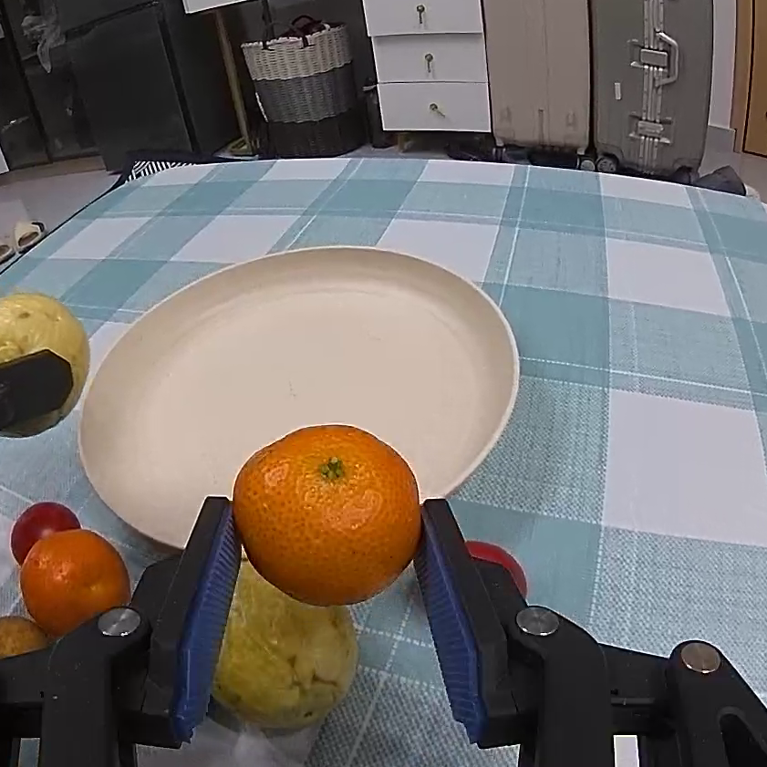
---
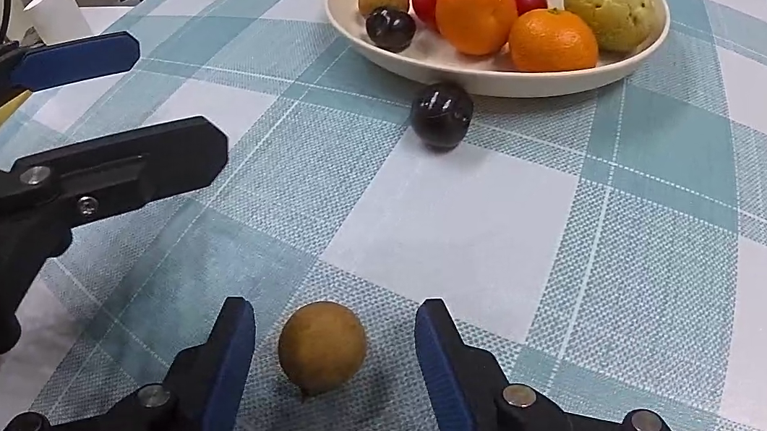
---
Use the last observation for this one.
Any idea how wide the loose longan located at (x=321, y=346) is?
1.0 inches

